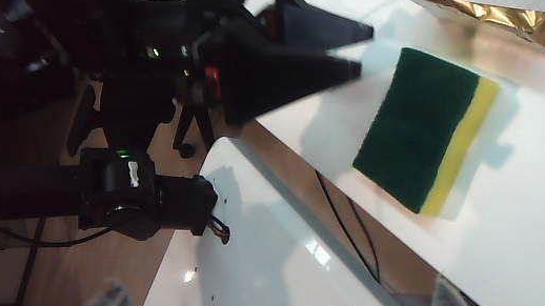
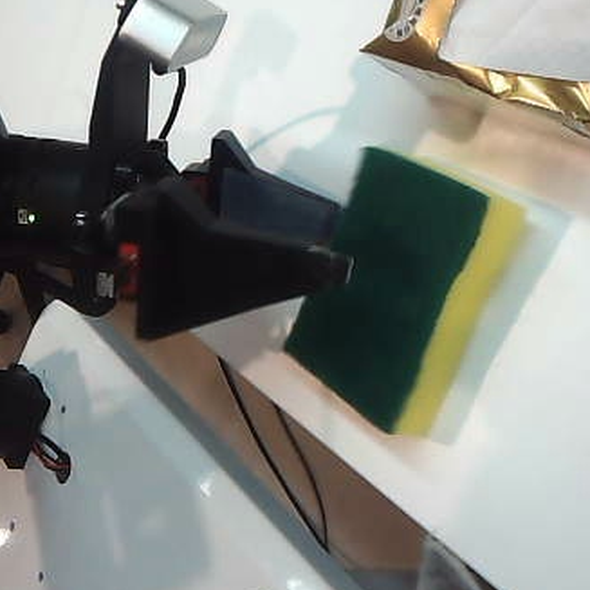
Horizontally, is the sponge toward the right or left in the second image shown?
right
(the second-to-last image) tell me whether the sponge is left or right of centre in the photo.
right
